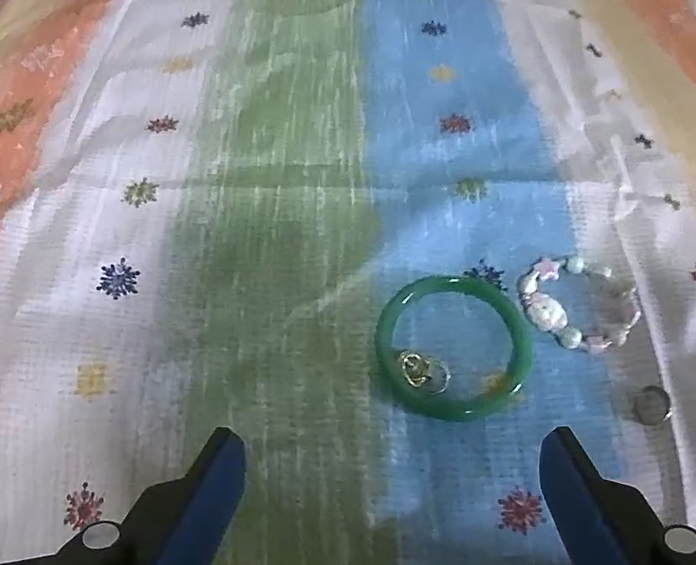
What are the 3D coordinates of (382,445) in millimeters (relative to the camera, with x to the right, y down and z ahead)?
(14, 69, 210)

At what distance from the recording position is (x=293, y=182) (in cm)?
28.3

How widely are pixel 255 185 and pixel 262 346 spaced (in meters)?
0.098

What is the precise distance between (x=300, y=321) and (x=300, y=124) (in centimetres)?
13.3

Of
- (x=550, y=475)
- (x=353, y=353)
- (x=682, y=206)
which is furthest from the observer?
(x=682, y=206)

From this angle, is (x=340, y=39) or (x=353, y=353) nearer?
(x=353, y=353)

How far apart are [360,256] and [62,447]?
0.563ft

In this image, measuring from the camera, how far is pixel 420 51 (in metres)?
0.352

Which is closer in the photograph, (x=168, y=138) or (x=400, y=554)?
(x=400, y=554)

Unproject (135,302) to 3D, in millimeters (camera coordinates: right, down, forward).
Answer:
(-105, 9, 238)

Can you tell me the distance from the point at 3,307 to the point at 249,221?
0.143 metres

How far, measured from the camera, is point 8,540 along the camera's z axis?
16.9 cm

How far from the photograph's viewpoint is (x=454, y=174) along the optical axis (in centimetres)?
29.0

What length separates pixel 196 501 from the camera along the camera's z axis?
3.56 inches

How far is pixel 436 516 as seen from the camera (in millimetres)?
195

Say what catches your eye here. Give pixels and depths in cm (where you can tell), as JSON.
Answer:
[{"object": "striped cloth", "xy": [258, 192], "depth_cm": 27.8}, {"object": "pastel bead bracelet", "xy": [579, 305]}, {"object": "small gold ring", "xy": [422, 371]}, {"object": "silver ring", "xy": [652, 404]}, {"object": "green bangle", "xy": [454, 346]}]

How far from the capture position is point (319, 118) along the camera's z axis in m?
0.310

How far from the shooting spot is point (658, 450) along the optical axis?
207mm
